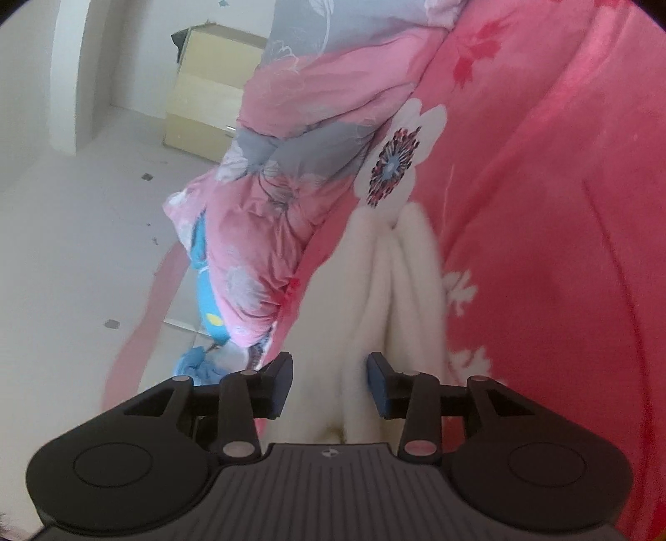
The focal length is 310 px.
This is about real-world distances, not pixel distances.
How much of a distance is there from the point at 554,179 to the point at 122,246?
6.358 feet

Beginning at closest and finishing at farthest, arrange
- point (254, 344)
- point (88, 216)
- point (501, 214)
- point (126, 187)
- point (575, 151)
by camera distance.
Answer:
point (575, 151) → point (501, 214) → point (254, 344) → point (88, 216) → point (126, 187)

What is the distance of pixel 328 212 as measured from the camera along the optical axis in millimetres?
601

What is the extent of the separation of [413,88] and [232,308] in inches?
22.82

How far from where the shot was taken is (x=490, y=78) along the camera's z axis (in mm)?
217

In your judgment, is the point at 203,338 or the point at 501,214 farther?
the point at 203,338

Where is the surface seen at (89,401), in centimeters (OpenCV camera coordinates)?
(-112.2, 53.0, 106.3)

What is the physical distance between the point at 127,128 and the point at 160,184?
839 millimetres

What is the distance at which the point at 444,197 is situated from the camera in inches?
9.40

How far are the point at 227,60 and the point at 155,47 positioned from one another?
862 millimetres

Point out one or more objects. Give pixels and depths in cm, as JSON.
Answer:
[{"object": "light wooden cabinet", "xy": [204, 104], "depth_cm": 176.9}, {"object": "garment", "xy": [399, 283], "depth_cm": 19.8}, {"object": "blue cloth", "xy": [195, 362], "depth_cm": 83.3}]

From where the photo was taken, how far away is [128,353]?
125.0cm

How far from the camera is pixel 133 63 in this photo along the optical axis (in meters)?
1.732

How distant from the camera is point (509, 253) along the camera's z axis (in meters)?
0.150

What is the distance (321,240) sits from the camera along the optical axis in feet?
1.979

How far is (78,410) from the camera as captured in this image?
1.016 m

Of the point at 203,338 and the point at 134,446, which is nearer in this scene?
the point at 134,446

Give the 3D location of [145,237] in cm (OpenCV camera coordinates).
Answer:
(-109.8, -30.0, 161.8)
